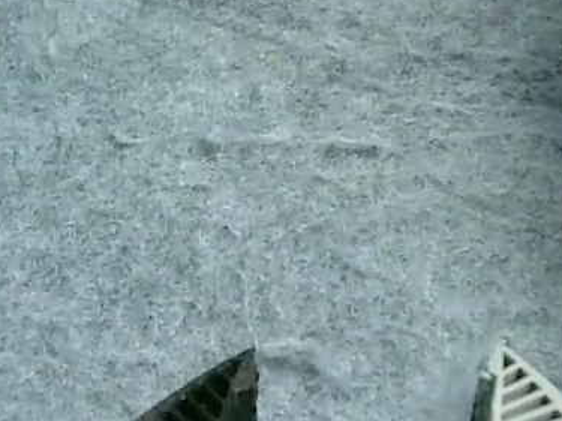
From the viewpoint of this photo, the spot at pixel column 405, row 324 is 17 centimetres away.
The distance from the camera to the spot at pixel column 477, row 101 is 19 centimetres.
The camera sees the spot at pixel column 77, row 303 at a depth of 18 centimetres.
Relative to the camera, the spot at pixel column 90, row 310 sits at a depth of 18 centimetres.
Seen from the camera, the spot at pixel column 201, row 216 lies at a depth of 18 centimetres.
The z-distance from the camera to the spot at pixel column 75, row 289 is 18 centimetres.
Seen from the camera, the spot at pixel column 35, row 414 lies at a depth of 17 centimetres.
